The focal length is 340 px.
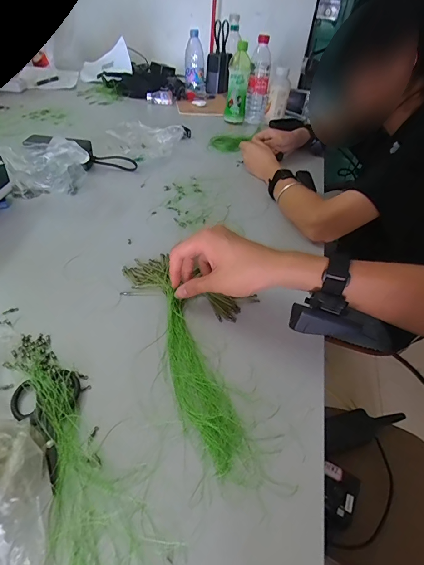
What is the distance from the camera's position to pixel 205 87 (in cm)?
133.5

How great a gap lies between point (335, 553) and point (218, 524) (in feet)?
1.227

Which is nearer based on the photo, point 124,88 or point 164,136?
point 164,136

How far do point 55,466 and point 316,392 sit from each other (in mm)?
264

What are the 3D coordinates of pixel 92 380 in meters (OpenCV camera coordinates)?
(-0.127, 0.105, 0.365)

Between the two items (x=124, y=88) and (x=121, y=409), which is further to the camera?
(x=124, y=88)

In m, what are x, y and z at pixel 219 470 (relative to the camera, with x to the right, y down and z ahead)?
(0.007, 0.168, 0.306)

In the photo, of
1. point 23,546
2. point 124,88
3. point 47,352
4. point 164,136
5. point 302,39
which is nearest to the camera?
point 23,546

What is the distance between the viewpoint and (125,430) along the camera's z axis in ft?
1.076

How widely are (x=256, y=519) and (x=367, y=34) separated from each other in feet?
2.703

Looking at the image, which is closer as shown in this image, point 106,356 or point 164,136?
point 106,356

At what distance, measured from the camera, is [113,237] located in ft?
1.855

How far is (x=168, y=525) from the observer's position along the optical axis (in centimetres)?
27.2

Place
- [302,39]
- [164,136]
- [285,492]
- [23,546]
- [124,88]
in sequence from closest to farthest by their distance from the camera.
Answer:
1. [23,546]
2. [285,492]
3. [164,136]
4. [124,88]
5. [302,39]

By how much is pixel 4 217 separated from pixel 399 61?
0.726 meters

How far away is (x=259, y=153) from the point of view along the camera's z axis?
30.27 inches

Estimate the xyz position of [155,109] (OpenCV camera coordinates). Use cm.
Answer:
(-19.0, -58.5, 116.2)

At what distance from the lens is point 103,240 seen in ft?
1.821

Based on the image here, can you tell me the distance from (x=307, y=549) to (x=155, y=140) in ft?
2.621

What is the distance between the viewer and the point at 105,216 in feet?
1.990

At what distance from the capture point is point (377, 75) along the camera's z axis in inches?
26.84

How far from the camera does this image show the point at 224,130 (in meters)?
1.059

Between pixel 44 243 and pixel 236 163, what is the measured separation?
0.502 m
